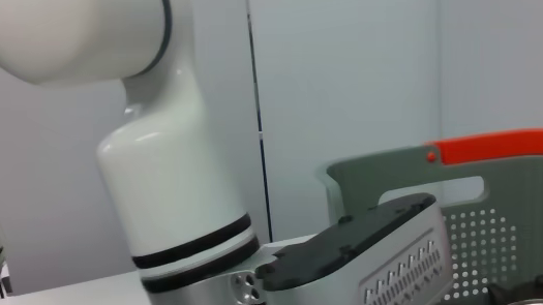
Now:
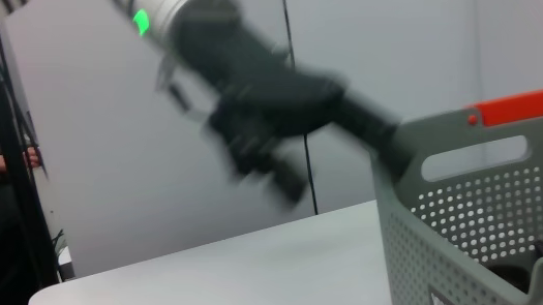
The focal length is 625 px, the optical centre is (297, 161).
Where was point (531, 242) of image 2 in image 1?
[484, 284]
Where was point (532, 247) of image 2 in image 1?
[485, 290]
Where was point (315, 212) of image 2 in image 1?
[270, 238]
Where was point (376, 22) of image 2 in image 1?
[342, 52]
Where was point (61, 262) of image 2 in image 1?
[1, 276]
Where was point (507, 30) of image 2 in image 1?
[470, 70]
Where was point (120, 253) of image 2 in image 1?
[60, 273]
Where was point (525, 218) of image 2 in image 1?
[480, 260]
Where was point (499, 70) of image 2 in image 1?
[459, 109]
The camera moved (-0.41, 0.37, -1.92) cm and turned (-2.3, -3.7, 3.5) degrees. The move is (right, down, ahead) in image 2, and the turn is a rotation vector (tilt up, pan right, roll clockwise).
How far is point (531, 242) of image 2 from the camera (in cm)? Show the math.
Same point in image 1: (484, 284)
Lens distortion: small
With the camera's turn undone = (484, 284) rotated by (2.3, 3.7, -3.5) degrees = (534, 248)
Parallax in y = 248 − 242 = 6 px, too small to triangulate
Estimated depth ≈ 63.5 cm
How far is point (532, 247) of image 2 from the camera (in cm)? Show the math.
Same point in image 1: (485, 290)
Lens distortion: small
With the camera's turn undone = (485, 290) rotated by (2.3, 3.7, -3.5) degrees = (535, 254)
Parallax in y = 254 − 247 = 7 px, too small to triangulate
Estimated depth ≈ 63.5 cm
